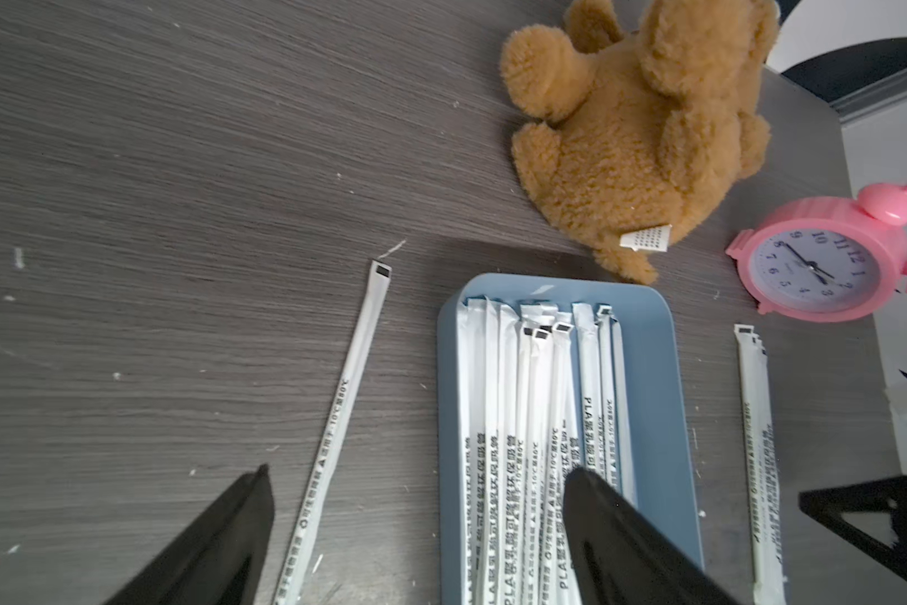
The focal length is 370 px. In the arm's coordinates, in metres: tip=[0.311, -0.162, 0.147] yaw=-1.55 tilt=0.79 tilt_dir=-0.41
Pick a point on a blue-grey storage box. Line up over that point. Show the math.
Blue-grey storage box: at (658, 441)
Where the gripper would land: (320, 433)
Error right in the image ≈ 0.246 m
Error up in the image ≈ -0.015 m
Image right, in the arm's axes = (cos(yaw), sin(yaw)) = (cos(-1.55), sin(-1.55)) = (0.021, -1.000)
Image up, in the arm's axes = (-sin(yaw), cos(yaw)) = (1.000, 0.021)
Move = error right × image right + error up × image up = 0.246 × (0.021, -1.000) + (-0.015) × (1.000, 0.021) = (-0.010, -0.246) m
Goal = tip + move = (0.311, -0.162) + (-0.010, -0.246) = (0.301, -0.408) m
Length of the move = √((-0.010)² + (-0.246)²) = 0.246 m
Lined up before moving (within 0.02 m)? 0.246 ≥ 0.02, so no
